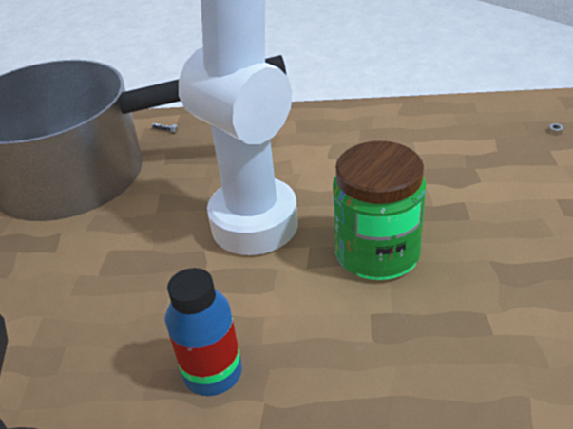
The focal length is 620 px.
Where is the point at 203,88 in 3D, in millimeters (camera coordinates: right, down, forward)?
(-64, -97, 474)

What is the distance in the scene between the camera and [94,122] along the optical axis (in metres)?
0.59

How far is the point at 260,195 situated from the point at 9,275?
24.4 cm

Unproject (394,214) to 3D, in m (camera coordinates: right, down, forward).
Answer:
(0.083, 0.000, 0.471)

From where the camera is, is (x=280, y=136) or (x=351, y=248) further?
(x=280, y=136)

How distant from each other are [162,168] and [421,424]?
0.40 m

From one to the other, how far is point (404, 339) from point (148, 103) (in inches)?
13.27

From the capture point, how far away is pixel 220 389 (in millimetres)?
446

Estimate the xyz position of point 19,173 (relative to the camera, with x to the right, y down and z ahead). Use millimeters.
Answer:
(-252, -39, 583)

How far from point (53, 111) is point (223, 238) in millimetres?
309

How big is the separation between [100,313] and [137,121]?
0.32 m

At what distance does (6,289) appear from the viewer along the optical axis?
0.55 meters

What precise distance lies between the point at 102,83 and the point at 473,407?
0.51 meters

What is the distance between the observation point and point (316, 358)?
0.47 meters

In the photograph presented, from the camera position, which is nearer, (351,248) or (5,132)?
(351,248)

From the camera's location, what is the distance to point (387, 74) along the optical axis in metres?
2.76

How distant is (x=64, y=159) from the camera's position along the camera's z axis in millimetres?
584

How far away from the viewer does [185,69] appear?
48.9 centimetres

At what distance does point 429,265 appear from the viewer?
53.1 cm

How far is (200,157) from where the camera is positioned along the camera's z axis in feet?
2.26
